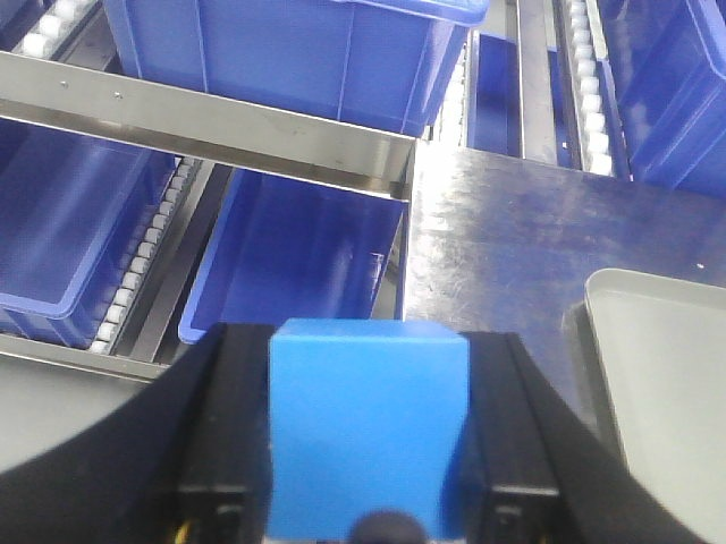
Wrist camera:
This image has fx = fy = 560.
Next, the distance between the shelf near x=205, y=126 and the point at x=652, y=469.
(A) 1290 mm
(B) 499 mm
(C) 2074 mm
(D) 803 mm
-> B
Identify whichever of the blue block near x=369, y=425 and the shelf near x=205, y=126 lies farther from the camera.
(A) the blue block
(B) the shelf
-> B
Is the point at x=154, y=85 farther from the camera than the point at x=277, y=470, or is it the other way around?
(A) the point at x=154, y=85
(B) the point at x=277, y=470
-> A
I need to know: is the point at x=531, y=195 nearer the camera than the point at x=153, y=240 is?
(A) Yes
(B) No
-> A
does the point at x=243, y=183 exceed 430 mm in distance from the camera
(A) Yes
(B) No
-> A
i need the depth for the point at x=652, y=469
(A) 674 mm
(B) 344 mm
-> B
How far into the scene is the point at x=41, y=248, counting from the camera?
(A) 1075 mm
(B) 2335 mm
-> A
